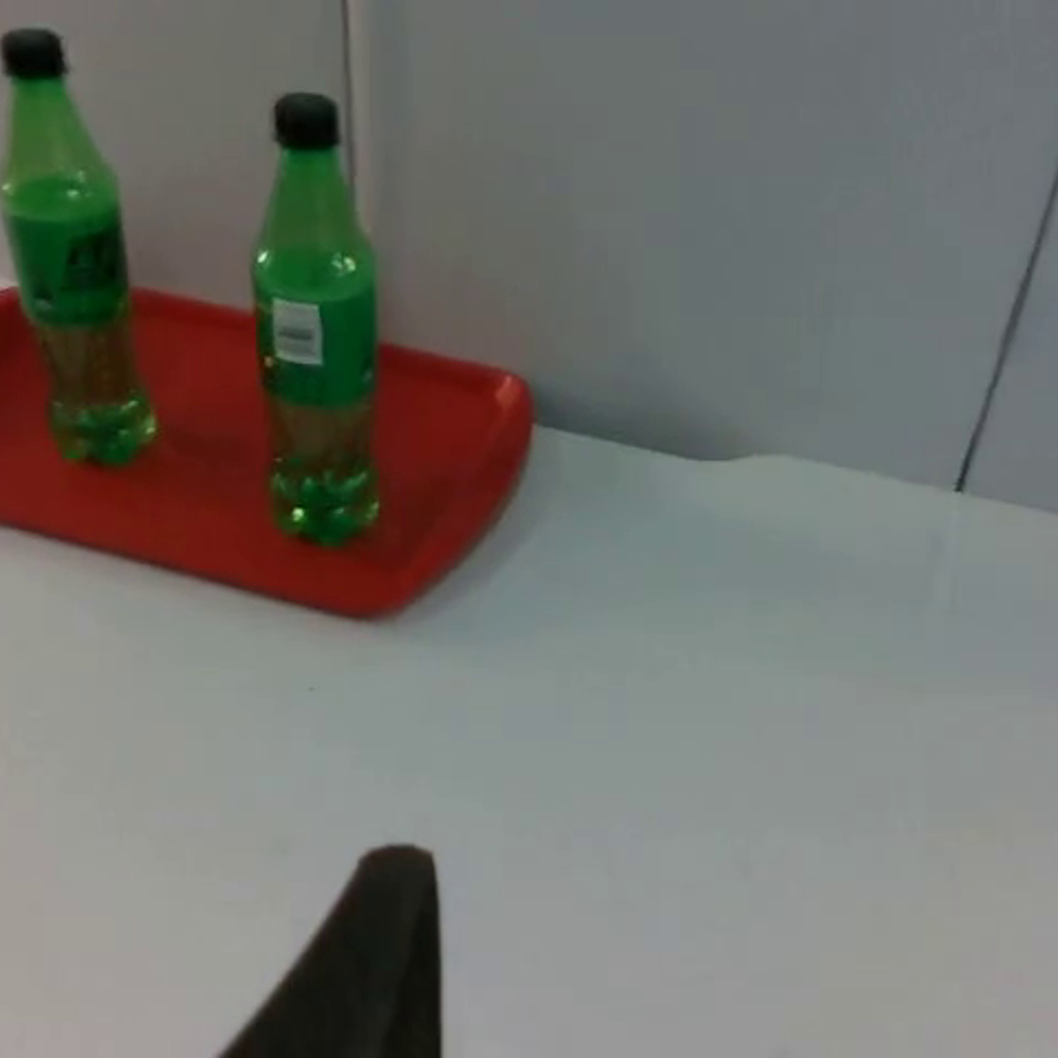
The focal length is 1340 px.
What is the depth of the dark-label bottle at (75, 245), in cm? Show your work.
Actual size ≈ 5.8 cm
Edge pixels: (11, 257), (122, 237)
Apparent size = √((122 - 11)² + (257 - 237)²) = 113 px
Depth = focal length × actual size / apparent size = 1340 × 5.8 / 113 = 68.8 cm
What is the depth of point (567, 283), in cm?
82.3
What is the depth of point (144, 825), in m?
0.594
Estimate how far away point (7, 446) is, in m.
0.805
